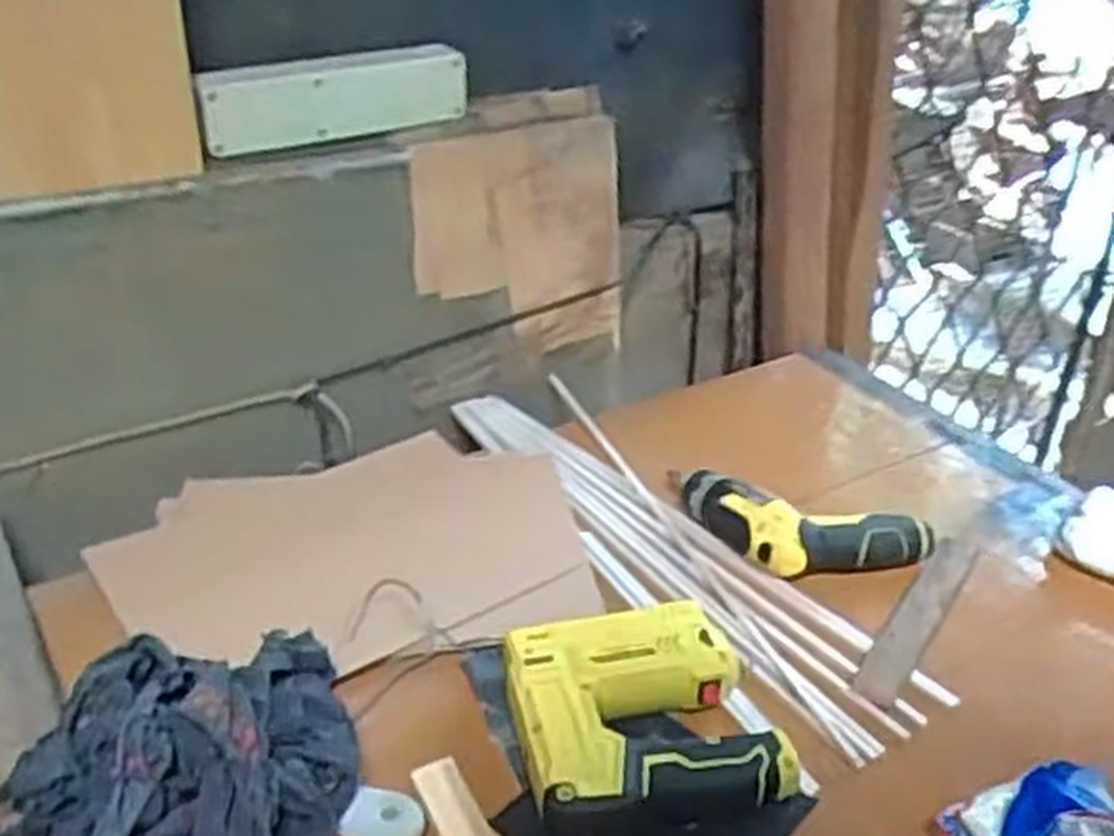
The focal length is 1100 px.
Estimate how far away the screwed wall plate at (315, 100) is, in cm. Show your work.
Edge pixels: (200, 117), (466, 80)
Real span across the view ≈ 21.9 cm
Span in pixels = √((466 − 200)² + (117 − 80)²) = 269 px
Depth = focal length × real span / span in pixels = 1100 × 21.9 / 269 = 89.6 cm
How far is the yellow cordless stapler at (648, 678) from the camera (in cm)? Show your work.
Edge pixels: (519, 747), (795, 747)
Real span across the view ≈ 17.1 cm
Span in pixels = 795 − 519 = 276 px
Depth = focal length × real span / span in pixels = 1100 × 17.1 / 276 = 68.2 cm
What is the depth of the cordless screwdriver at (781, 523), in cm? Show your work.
Edge pixels: (670, 486), (934, 547)
Real span across the view ≈ 20.9 cm
Span in pixels = √((934 − 670)² + (547 − 486)²) = 271 px
Depth = focal length × real span / span in pixels = 1100 × 20.9 / 271 = 84.8 cm
